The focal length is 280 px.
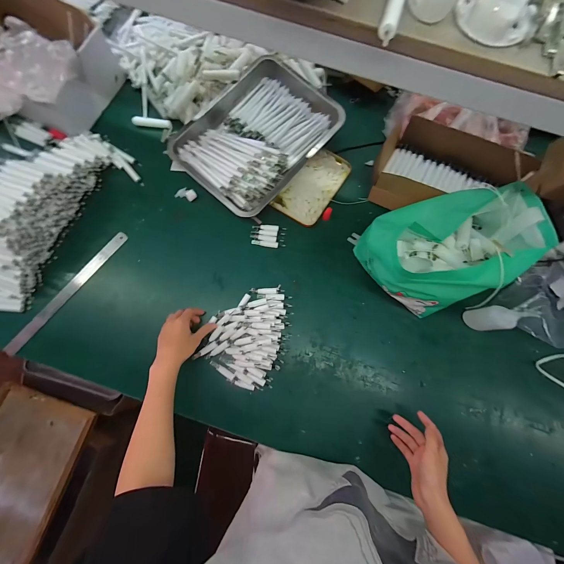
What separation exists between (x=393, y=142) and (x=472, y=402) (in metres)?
0.592

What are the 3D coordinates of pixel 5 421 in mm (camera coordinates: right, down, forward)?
(-820, 414, 816)

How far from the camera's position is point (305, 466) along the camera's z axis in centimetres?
50.9

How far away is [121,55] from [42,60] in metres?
0.201

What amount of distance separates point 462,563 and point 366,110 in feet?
3.018

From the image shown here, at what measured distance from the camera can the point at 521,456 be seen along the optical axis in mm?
564

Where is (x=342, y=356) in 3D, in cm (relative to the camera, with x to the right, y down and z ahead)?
(12.8, 15.9, 58.7)

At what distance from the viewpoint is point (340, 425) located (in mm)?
557

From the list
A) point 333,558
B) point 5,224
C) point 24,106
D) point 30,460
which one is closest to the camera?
point 333,558

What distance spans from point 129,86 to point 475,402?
44.99 inches

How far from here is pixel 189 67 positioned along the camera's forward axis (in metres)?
0.673

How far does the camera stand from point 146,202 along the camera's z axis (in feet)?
2.148

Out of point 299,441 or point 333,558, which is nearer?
point 333,558

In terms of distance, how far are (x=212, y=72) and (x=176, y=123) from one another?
14.9 centimetres

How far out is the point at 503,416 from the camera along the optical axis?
0.583 m

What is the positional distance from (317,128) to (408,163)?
0.230m

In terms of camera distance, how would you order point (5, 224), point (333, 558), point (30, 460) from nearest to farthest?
1. point (333, 558)
2. point (5, 224)
3. point (30, 460)

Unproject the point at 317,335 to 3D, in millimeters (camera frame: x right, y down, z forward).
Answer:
(76, 116, 595)

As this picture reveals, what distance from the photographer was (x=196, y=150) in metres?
0.632

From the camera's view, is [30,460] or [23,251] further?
[30,460]

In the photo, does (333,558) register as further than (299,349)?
No

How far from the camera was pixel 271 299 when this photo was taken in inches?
22.93

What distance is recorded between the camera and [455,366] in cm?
60.4
